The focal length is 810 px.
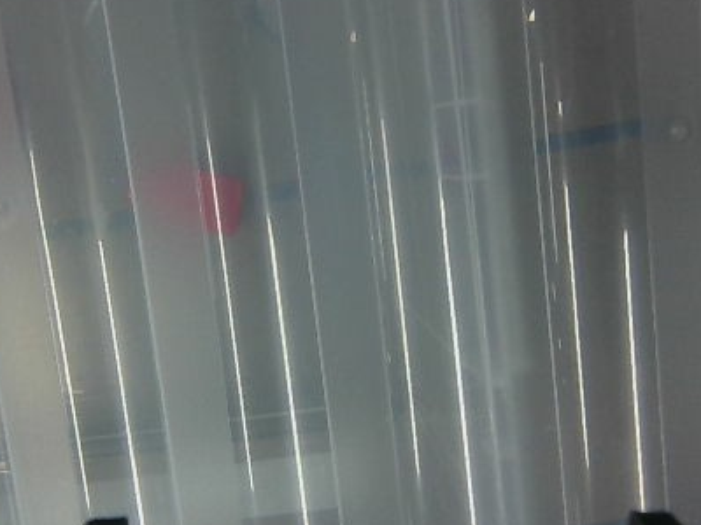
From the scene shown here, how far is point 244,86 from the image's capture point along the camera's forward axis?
0.311 metres

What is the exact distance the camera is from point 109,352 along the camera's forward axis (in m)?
0.321

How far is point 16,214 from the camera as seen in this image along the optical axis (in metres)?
0.311

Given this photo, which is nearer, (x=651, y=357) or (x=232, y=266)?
(x=232, y=266)

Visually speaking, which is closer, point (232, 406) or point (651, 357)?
point (232, 406)

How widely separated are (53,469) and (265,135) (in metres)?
0.160

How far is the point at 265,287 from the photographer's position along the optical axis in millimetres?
319

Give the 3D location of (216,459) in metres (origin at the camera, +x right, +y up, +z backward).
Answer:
(-0.054, -0.079, -0.326)

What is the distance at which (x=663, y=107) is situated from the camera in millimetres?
466

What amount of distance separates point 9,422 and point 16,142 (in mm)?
112

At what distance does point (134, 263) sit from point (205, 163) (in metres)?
0.048

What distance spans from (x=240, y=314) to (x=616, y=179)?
0.843 ft

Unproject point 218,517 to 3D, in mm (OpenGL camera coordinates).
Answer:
(-54, -103, -330)

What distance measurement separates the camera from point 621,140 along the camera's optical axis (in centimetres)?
46.8

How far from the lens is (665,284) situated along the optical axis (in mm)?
483

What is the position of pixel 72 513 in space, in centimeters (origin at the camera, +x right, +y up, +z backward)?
(-11.3, -10.2, -32.8)

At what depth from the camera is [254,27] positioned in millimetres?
306

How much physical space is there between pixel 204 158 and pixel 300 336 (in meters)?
0.080

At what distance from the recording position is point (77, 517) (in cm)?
32.8

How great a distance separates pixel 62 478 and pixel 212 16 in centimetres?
19.4

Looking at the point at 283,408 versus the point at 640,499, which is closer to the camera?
the point at 283,408
